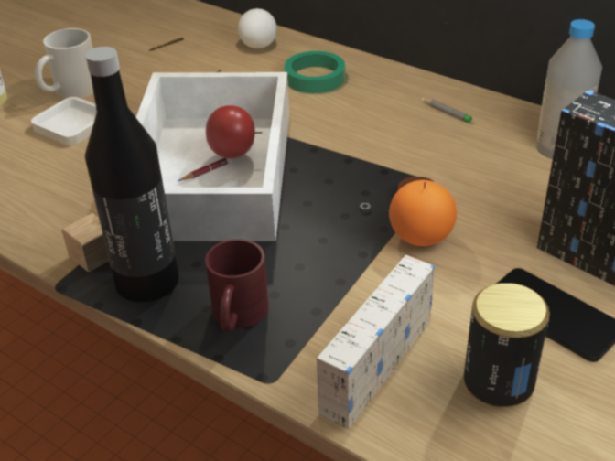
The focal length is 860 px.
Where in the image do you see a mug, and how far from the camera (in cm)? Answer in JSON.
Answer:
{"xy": [67, 63], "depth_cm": 134.0}

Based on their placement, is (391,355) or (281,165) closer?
(391,355)

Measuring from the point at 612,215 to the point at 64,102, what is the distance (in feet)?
2.750

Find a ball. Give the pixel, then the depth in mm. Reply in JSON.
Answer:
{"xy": [257, 28], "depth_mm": 1448}

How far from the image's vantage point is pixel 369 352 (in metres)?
0.831

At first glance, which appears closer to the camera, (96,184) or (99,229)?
(96,184)

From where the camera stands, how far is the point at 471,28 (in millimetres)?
1322

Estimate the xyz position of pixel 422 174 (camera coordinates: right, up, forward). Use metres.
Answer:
(0.160, 0.078, 1.189)

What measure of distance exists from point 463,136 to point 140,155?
547 millimetres

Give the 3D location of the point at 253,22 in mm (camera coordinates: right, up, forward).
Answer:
(-90, 351, 1448)

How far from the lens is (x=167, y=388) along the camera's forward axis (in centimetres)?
177.5

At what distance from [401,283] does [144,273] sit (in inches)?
11.67

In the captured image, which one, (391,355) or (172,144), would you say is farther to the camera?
(172,144)

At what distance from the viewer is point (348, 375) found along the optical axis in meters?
0.804

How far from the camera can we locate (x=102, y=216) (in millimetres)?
941

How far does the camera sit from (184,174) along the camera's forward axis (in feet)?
3.940

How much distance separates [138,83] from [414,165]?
49.6 centimetres

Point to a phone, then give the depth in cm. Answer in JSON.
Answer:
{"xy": [572, 318], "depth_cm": 95.1}

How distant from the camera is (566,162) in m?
0.963

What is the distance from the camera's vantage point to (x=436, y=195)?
40.42 inches
